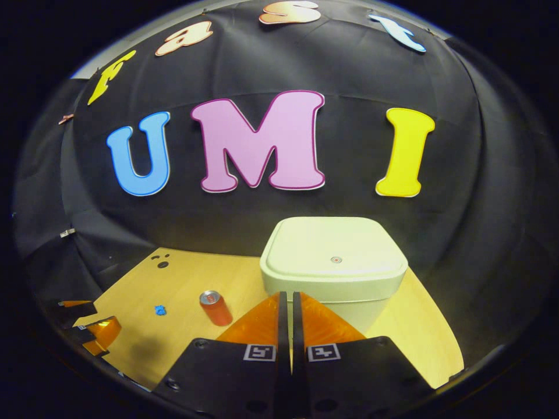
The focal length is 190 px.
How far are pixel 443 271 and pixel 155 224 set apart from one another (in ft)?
3.939

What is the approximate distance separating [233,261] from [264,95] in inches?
24.97

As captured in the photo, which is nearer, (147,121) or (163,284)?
(147,121)

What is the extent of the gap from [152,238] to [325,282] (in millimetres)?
820

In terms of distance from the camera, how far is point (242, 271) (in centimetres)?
61.6

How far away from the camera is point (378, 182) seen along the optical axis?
0.463 metres

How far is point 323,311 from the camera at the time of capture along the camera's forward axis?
0.110 meters

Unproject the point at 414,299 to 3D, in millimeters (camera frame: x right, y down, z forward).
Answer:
(372, 283, 359)

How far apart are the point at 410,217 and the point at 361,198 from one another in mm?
203

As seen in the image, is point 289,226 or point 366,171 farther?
point 366,171

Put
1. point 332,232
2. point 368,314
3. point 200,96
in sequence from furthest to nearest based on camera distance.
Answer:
point 200,96
point 332,232
point 368,314

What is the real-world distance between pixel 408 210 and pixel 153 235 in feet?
3.252

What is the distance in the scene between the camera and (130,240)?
0.702 meters

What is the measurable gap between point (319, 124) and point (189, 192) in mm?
437

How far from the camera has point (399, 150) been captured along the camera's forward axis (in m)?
0.403

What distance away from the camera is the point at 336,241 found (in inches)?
10.55

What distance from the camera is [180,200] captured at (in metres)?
0.560

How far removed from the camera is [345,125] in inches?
15.79

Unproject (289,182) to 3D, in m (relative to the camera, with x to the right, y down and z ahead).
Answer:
(0.027, -0.081, 0.492)

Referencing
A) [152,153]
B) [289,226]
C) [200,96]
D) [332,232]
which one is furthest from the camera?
[152,153]

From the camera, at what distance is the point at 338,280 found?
186 mm

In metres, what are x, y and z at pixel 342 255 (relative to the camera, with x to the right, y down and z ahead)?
(0.081, 0.068, 0.229)

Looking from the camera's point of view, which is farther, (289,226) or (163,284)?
(163,284)
